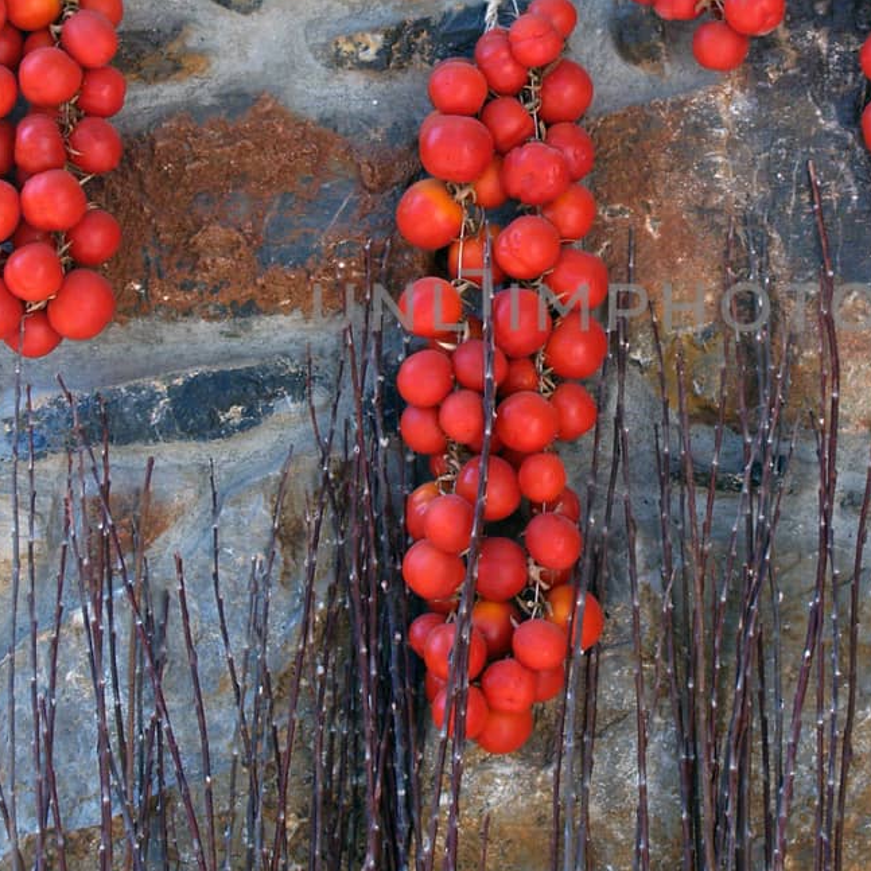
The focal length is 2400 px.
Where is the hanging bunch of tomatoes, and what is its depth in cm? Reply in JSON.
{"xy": [500, 376], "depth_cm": 133.9}
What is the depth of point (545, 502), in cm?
134.1
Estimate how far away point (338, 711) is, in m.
1.38
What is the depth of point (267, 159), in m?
1.41
